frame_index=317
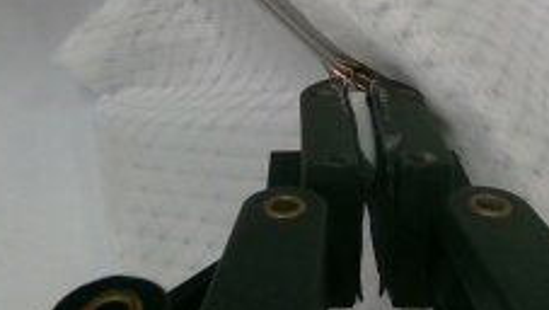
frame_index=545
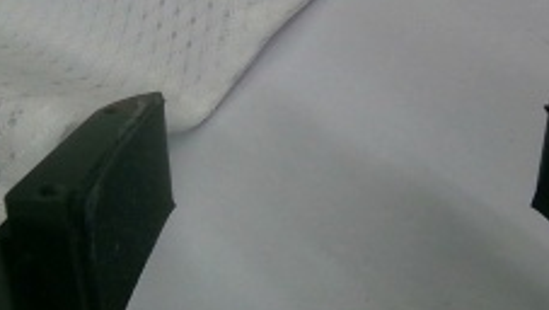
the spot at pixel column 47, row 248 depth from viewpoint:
7.0 centimeters
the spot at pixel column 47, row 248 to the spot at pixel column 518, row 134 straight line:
10.9 centimeters
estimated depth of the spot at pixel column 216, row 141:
14.3 centimeters
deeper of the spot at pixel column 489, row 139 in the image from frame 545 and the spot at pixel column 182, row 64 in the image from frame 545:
the spot at pixel column 182, row 64 in the image from frame 545
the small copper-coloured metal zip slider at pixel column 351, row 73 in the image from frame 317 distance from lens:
10.6 centimeters
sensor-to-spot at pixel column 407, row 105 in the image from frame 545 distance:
13.7 centimeters
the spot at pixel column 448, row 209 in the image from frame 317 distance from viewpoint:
7.1 centimeters
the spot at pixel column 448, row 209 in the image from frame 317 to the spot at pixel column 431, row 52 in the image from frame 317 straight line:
3.7 centimeters
